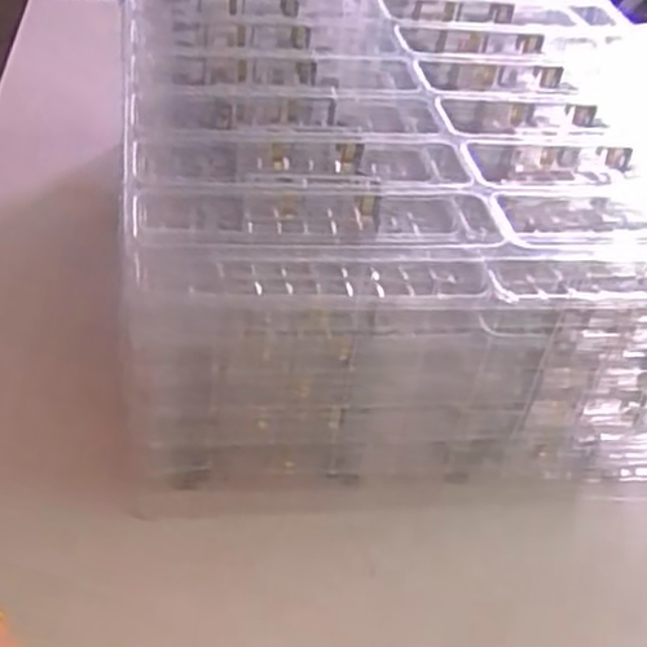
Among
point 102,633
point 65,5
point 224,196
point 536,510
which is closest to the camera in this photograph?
point 102,633

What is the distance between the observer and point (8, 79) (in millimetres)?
833

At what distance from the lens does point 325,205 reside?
43.8 centimetres

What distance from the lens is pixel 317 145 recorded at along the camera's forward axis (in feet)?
1.563

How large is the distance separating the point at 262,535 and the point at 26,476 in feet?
0.454

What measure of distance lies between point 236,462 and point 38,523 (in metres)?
0.110

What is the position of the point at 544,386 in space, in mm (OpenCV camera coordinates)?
(119, 35, 465)

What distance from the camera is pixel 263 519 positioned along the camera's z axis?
44.7 centimetres

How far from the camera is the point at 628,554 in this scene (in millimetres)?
459

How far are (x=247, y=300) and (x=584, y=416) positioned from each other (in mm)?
217

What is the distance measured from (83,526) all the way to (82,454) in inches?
1.81

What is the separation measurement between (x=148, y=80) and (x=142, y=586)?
0.317 meters

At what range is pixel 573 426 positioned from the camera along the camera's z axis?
1.594 feet

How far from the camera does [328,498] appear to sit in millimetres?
466

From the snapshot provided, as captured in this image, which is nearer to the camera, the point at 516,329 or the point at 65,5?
the point at 516,329

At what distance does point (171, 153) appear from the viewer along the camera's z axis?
486 mm

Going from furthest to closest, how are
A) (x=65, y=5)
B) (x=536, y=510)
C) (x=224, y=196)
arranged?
1. (x=65, y=5)
2. (x=536, y=510)
3. (x=224, y=196)

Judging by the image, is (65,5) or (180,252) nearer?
(180,252)

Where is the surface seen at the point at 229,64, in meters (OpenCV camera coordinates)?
(-0.060, -0.158, 0.550)

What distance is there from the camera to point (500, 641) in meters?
0.409

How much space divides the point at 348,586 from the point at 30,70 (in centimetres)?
64.1

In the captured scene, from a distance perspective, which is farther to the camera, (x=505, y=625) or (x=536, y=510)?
(x=536, y=510)

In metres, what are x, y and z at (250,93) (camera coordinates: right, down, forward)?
(-0.043, -0.129, 0.504)
